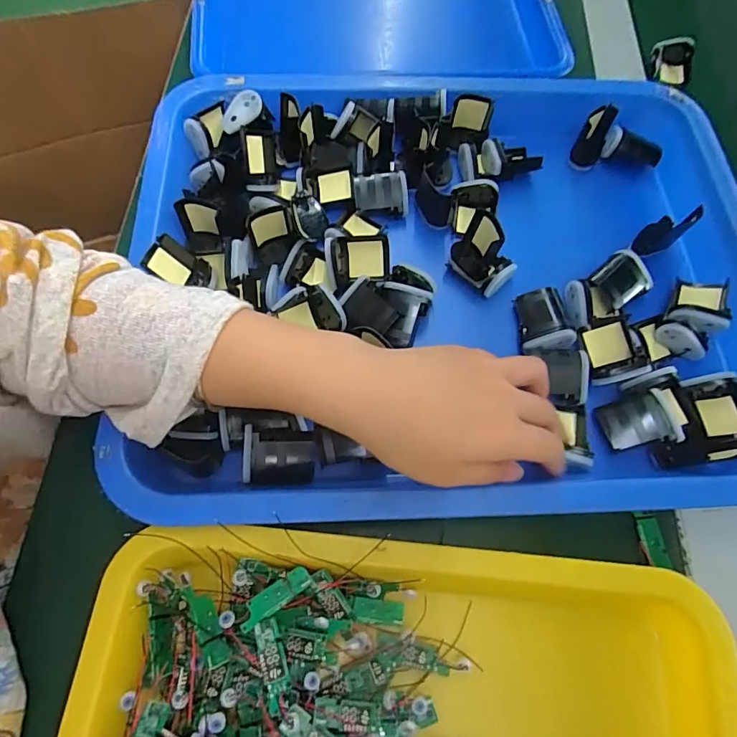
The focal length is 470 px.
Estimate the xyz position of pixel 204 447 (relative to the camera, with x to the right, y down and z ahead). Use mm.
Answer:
(-99, 48, 284)

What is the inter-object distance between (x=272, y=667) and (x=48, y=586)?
0.134m

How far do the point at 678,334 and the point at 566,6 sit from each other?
0.608 metres

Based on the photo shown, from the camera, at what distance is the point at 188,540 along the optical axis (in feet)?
0.820

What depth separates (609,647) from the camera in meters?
0.264

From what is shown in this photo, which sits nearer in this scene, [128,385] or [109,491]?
[128,385]

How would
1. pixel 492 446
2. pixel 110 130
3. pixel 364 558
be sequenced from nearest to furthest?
pixel 492 446 → pixel 364 558 → pixel 110 130

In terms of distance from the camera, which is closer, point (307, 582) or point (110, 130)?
point (307, 582)

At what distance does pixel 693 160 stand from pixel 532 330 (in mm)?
227

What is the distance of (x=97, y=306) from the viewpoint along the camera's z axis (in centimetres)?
22.2

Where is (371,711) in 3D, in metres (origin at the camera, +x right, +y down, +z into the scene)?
(0.001, 0.176, 0.240)

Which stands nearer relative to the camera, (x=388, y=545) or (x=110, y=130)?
(x=388, y=545)

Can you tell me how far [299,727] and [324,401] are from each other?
0.521ft

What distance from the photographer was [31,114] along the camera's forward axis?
0.758m

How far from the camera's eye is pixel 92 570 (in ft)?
0.877

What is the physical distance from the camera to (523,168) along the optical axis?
373 millimetres

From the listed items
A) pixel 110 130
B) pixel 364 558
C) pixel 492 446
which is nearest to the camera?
pixel 492 446

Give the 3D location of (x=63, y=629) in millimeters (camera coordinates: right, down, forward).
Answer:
(-164, 141, 251)

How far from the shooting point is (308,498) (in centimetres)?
25.5

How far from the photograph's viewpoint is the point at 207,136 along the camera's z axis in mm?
363

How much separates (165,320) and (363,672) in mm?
209

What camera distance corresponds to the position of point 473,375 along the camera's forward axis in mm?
237

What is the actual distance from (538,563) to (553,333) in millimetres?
147
